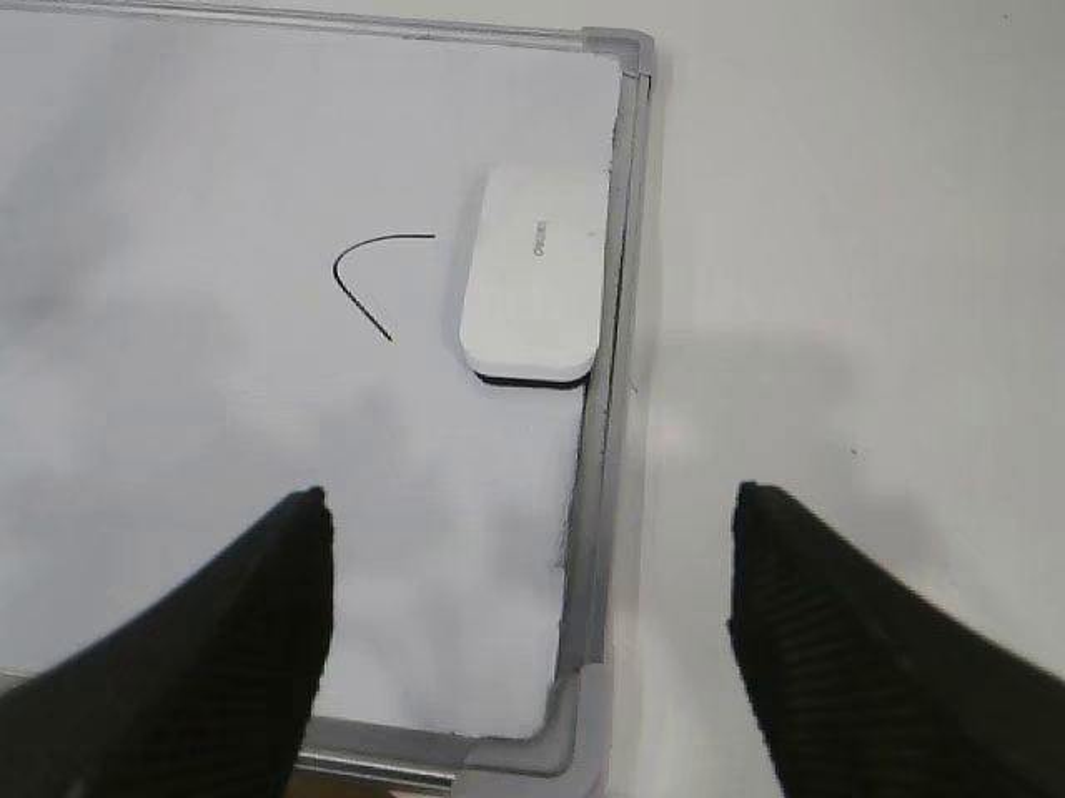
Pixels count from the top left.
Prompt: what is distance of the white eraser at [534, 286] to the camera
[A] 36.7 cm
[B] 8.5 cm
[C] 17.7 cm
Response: [A]

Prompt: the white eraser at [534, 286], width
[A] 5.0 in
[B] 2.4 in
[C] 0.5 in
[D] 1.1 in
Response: [B]

